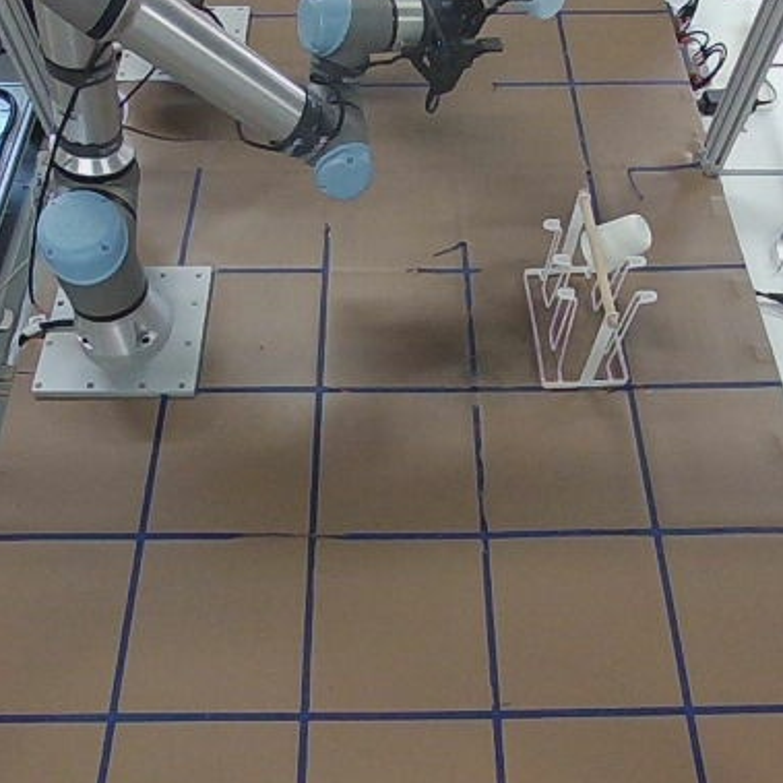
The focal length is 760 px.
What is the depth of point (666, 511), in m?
1.073
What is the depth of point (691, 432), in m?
1.137
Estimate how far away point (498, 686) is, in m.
0.960
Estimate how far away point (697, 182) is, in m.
1.394
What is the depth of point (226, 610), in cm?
101.0
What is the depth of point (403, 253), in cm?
131.4
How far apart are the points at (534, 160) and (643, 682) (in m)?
0.947
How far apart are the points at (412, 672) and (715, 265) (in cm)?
85.3
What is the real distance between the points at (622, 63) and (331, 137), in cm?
92.3
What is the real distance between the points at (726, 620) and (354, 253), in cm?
81.2
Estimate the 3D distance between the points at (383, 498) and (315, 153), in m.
0.471
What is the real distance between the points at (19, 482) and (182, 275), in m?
0.421
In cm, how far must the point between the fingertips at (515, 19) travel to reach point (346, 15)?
28.9
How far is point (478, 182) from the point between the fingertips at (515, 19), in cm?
33.8
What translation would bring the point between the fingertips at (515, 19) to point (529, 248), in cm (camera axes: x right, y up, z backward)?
6.1, -27.5, -22.3
